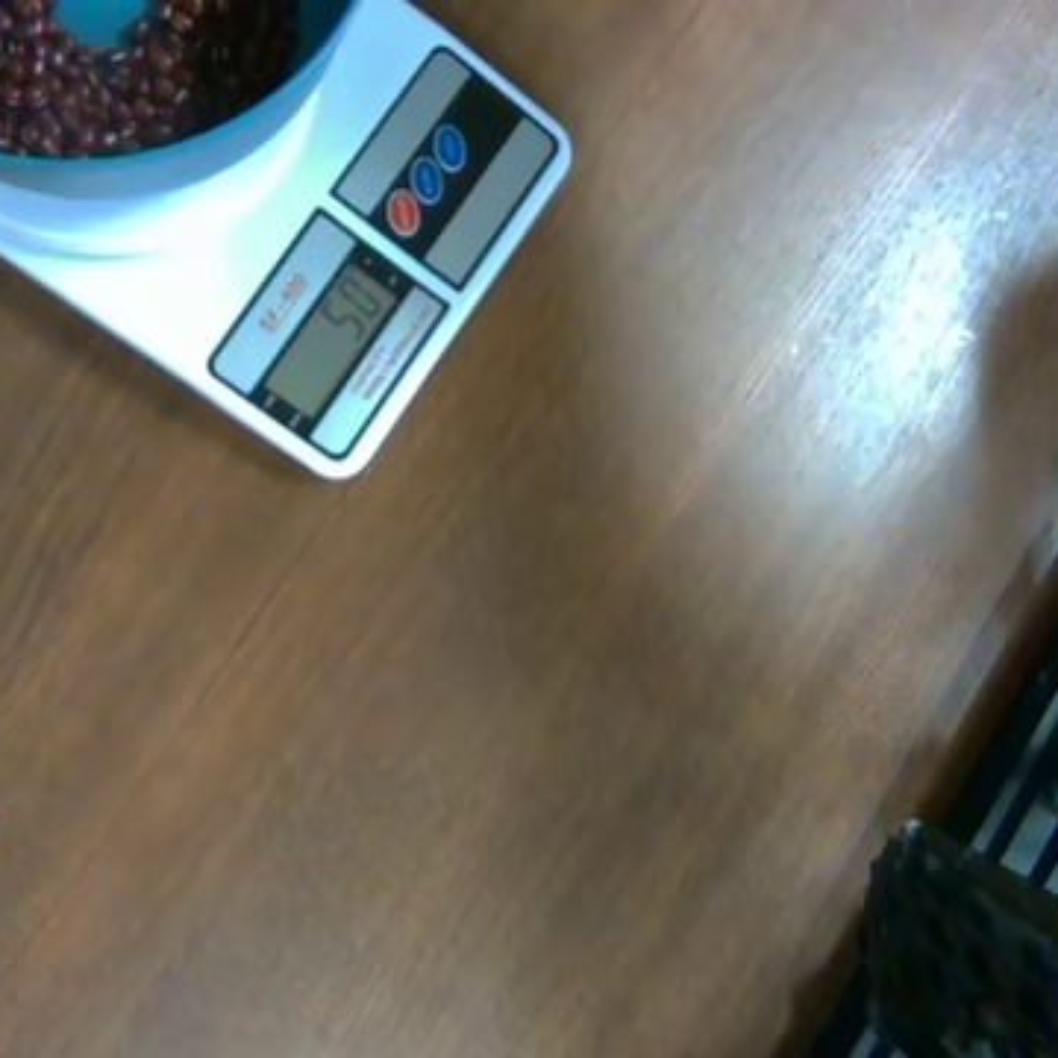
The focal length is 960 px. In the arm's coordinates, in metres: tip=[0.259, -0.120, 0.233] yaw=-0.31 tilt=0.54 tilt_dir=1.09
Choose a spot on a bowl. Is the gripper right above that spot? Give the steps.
Bowl: pixel (60, 107)
Spot straight below the gripper: (368, 676)
Gap right in the image ≈ -0.098 m
Gap up in the image ≈ 0.176 m
Image right, in the arm's axes = (cos(yaw), sin(yaw)) = (cos(-0.31), sin(-0.31)) = (0.952, -0.305)
Image up, in the arm's axes = (-sin(yaw), cos(yaw)) = (0.305, 0.952)
Move = gap right × image right + gap up × image up = -0.098 × (0.952, -0.305) + 0.176 × (0.305, 0.952) = (-0.040, 0.197) m
Target = tip + move = (0.259, -0.120) + (-0.040, 0.197) = (0.219, 0.077) m
Distance to move = √((-0.040)² + 0.197²) = 0.201 m
Lined up (within 0.02 m)? 0.201 ≥ 0.02, so no
